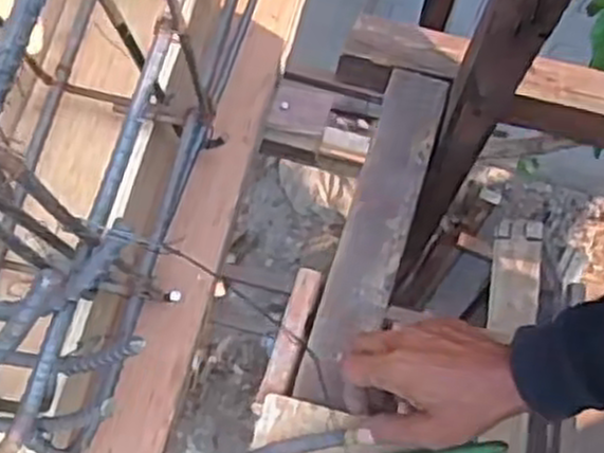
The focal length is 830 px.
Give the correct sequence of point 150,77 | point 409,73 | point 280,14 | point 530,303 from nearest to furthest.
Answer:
point 150,77
point 409,73
point 280,14
point 530,303

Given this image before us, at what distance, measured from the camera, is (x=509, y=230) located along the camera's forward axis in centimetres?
235.2

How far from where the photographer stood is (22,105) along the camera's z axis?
2.339 ft

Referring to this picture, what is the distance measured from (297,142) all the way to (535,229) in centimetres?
160.1

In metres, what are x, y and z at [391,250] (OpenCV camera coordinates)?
(0.073, 0.019, 0.674)

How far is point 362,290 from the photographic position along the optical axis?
26.05 inches

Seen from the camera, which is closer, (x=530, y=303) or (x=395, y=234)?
(x=395, y=234)

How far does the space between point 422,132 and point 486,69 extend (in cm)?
14.5

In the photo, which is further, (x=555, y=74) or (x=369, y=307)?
(x=555, y=74)

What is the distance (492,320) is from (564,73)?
5.219 feet

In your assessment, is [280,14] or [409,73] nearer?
[409,73]

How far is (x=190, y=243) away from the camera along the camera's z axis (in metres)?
0.79

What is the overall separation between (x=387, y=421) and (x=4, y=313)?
0.858ft

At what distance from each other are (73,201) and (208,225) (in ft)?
0.43

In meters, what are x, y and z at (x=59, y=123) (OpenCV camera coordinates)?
(-0.211, -0.090, 0.719)

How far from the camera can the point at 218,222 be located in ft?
2.58

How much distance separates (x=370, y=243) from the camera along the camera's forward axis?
0.67 m

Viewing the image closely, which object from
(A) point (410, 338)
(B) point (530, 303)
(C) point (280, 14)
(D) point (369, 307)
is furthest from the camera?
(B) point (530, 303)

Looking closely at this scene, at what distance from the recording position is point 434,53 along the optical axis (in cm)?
72.8

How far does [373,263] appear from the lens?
0.67 meters

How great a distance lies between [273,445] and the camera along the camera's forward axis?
61.5cm

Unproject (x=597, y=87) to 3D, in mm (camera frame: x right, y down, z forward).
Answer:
(259, -122, 726)

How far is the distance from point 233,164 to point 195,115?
151 mm
